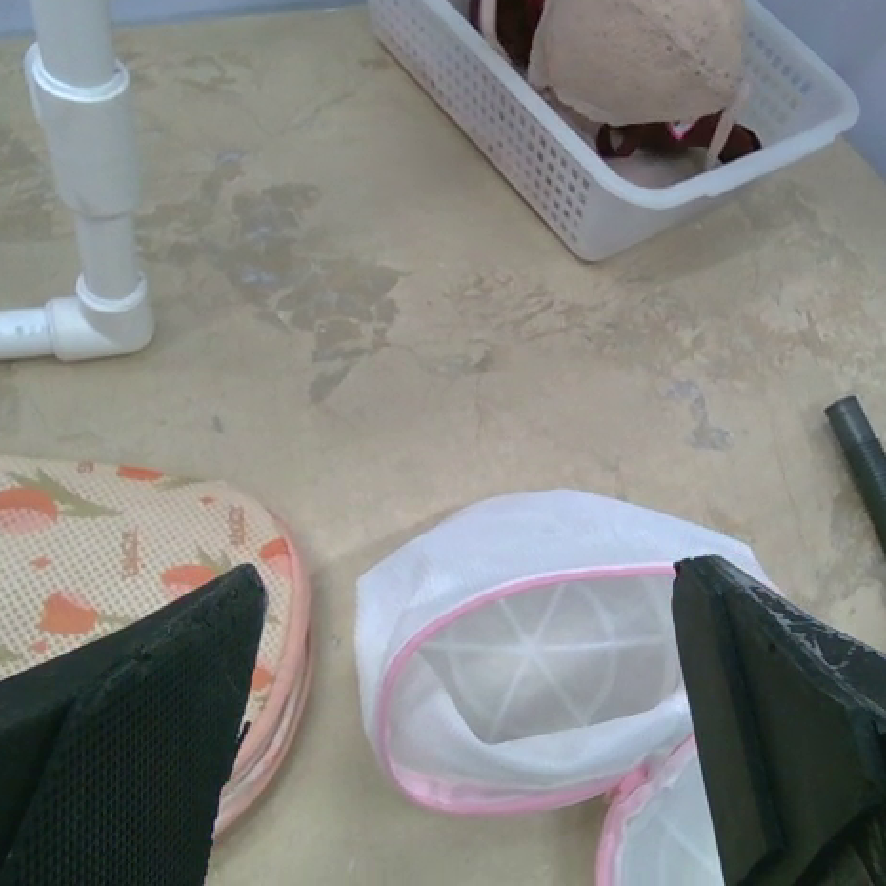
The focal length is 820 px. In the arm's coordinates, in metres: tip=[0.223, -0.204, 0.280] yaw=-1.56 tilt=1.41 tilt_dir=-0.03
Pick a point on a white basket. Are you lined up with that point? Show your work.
White basket: pixel (604, 214)
Where the gripper would land, going straight down: (343, 807)
Error right in the picture ≈ 0.117 m
Error up in the picture ≈ 0.343 m
Picture right, in the arm's axes = (cos(yaw), sin(yaw)) = (cos(-1.56), sin(-1.56)) = (0.011, -1.000)
Picture up, in the arm's axes = (-sin(yaw), cos(yaw)) = (1.000, 0.011)
Move = error right × picture right + error up × picture up = 0.117 × (0.011, -1.000) + 0.343 × (1.000, 0.011) = (0.344, -0.113) m
Goal = tip + move = (0.223, -0.204) + (0.344, -0.113) = (0.567, -0.317) m
Distance to move = √(0.344² + (-0.113)²) = 0.362 m
Lined up (within 0.02 m)? 0.362 ≥ 0.02, so no
